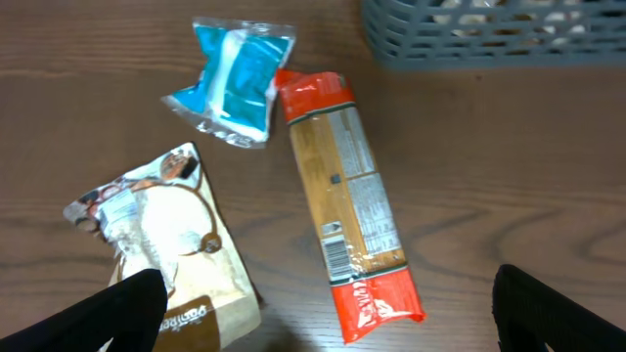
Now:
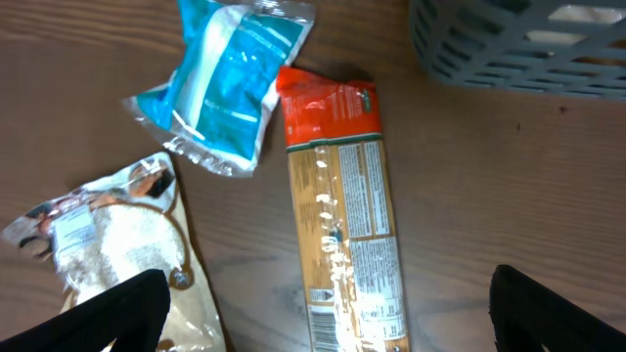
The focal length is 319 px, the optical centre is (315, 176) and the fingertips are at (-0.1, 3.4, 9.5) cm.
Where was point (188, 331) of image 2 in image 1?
[221, 287]
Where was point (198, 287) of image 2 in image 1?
[225, 250]
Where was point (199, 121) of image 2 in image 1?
[224, 104]
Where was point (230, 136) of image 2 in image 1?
[247, 115]
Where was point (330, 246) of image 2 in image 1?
[332, 187]
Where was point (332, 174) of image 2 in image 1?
[325, 134]
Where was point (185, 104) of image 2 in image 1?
[213, 93]
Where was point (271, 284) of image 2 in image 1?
[288, 237]
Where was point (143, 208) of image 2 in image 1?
[175, 187]
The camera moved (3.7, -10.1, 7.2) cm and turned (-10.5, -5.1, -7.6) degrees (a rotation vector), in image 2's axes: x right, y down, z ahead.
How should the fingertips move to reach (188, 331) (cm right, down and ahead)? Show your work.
In image 1: (221, 287)
Lens distortion: small
Corrected for the turn = (221, 287) rotated by (10.5, 5.1, 7.6) degrees = (245, 213)
Shift in y = 213 - 331 = -118 px
Pixels from centre = 213 - 176 = 37 px
Depth = (focal length × move down - pixels from centre × move ahead) / shift = (319 × (-10.1) - 37 × 7.2) / (-118) = (-3221.9 - 266.4) / (-118) = -3488.3 / (-118) = 29.6 cm
Right of the camera ≈ -12.0 cm
Down from the camera ≈ 14.6 cm
Offset = (right, down, depth) - fingertips = (-12.0, 14.6, 29.6) - (-0.1, 3.4, 9.5) = (-11.9, 11.2, 20.1) cm
Between the fingers? no
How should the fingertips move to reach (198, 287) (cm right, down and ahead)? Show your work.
In image 1: (225, 250)
Lens distortion: small
Corrected for the turn = (225, 250) rotated by (10.5, 5.1, 7.6) degrees = (252, 179)
Shift in y = 179 - 287 = -108 px
Pixels from centre = 179 - 176 = 3 px
Depth = (focal length × move down - pixels from centre × move ahead) / shift = (319 × (-10.1) - 3 × 7.2) / (-108) = (-3221.9 - 21.6) / (-108) = -3243.5 / (-108) = 30.0 cm
Right of the camera ≈ -11.2 cm
Down from the camera ≈ 10.6 cm
Offset = (right, down, depth) - fingertips = (-11.2, 10.6, 30.0) - (-0.1, 3.4, 9.5) = (-11.1, 7.2, 20.5) cm
Between the fingers? no
